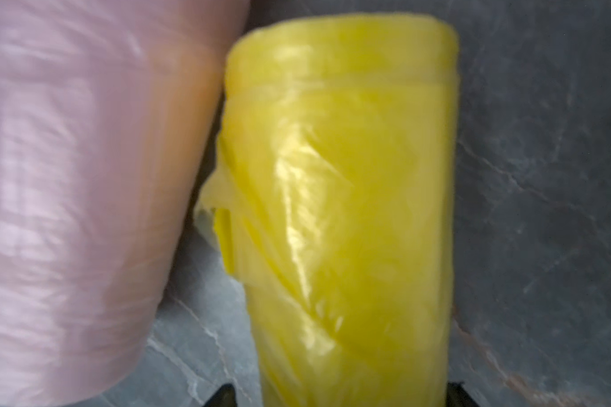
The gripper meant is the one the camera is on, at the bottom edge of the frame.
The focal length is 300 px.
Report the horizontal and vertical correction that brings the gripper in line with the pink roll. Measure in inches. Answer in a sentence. Move the gripper 1.8 inches left and 3.5 inches up.
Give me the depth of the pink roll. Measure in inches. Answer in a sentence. I'd estimate 2.1 inches.
